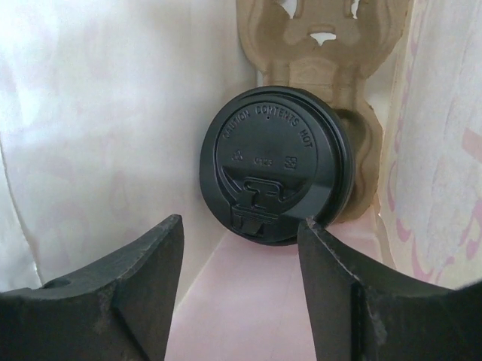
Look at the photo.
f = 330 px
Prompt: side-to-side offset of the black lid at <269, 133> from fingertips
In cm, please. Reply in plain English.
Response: Relative to the jaws, the side-to-side position of the black lid at <269, 133> is 1.7 cm right.

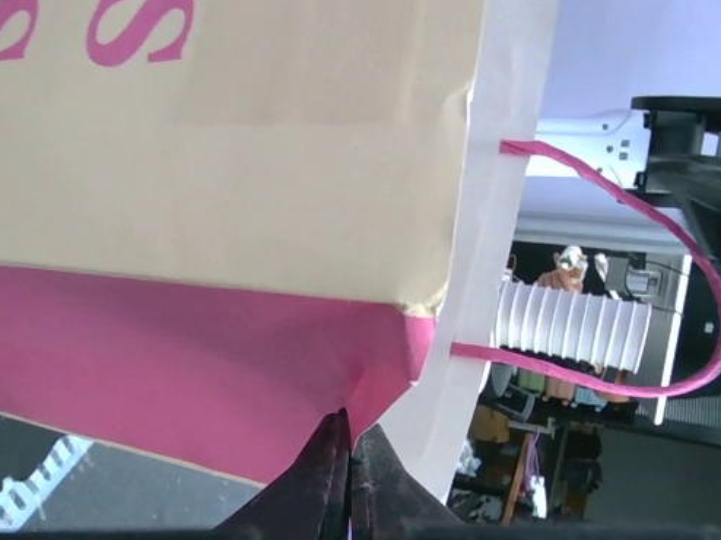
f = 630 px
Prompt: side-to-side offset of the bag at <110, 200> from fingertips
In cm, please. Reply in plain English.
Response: Relative to the jaws, the side-to-side position of the bag at <110, 200> is 4.1 cm left.

